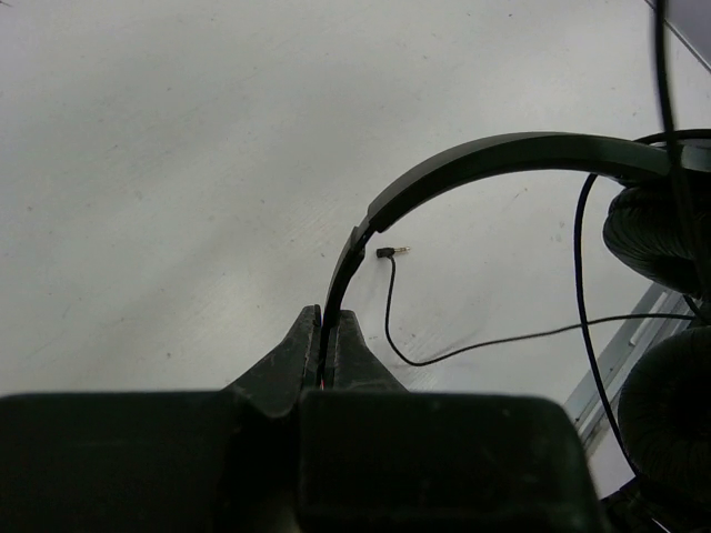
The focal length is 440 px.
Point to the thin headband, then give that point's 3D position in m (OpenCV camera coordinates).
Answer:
[489, 157], at (0.035, -0.028, 0.108)

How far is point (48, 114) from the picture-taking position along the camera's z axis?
0.312m

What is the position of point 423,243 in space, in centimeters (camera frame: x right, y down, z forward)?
(6.5, -2.3, 36.9)

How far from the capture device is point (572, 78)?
46.3cm

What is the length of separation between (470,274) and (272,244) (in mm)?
169

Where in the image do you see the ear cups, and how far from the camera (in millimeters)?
(658, 228), 119 millimeters

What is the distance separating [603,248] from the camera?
16.50 inches

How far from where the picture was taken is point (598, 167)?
109 mm

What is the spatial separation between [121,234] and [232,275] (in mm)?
82

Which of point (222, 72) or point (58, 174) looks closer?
point (58, 174)

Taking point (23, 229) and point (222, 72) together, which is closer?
point (23, 229)

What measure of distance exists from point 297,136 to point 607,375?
13.52 inches

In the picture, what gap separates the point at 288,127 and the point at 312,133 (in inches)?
0.82

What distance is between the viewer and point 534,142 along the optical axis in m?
0.106

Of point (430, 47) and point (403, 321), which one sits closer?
point (403, 321)

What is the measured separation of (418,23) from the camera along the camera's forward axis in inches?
16.69

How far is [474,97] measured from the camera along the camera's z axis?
1.381 feet

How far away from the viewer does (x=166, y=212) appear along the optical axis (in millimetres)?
319

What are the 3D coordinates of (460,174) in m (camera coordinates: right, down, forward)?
(0.029, -0.024, 0.110)
